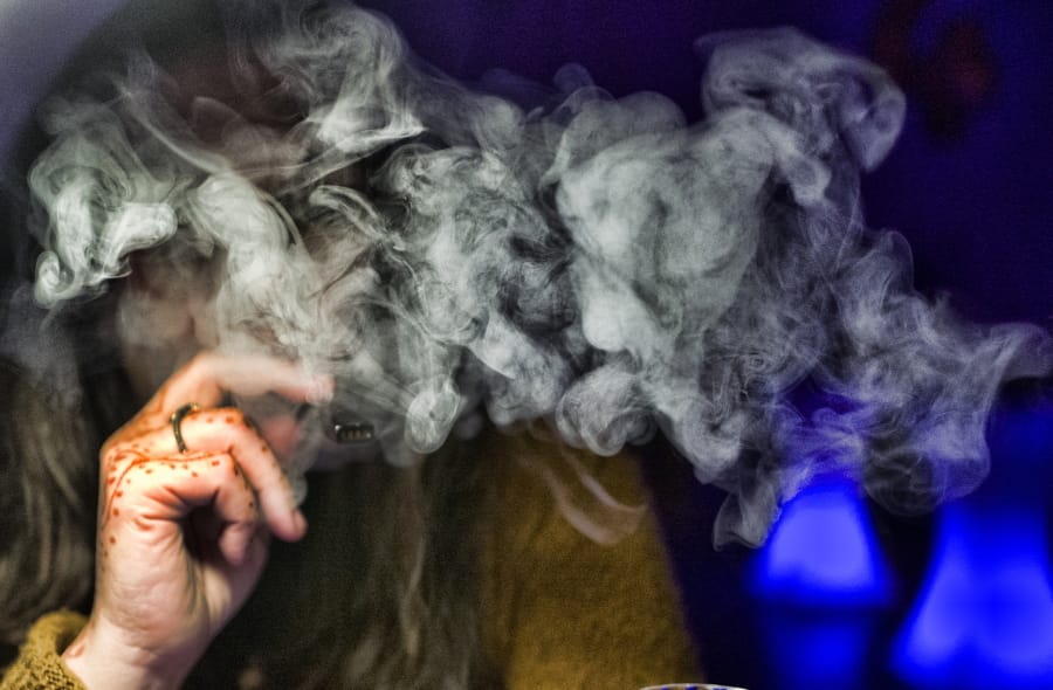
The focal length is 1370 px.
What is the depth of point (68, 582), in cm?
175.3
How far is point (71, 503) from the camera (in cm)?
174.5
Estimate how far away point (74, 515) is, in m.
1.74
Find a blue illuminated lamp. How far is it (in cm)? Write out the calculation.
Pixel: (824, 552)
Edges: (802, 605), (852, 482)
Apparent span = sqrt((852 - 802)^2 + (605 - 482)^2) = 133 px
Actual span ≈ 17.0 cm
Depth = focal length * actual span / apparent span = 1370 * 17.0 / 133 = 175.1 cm
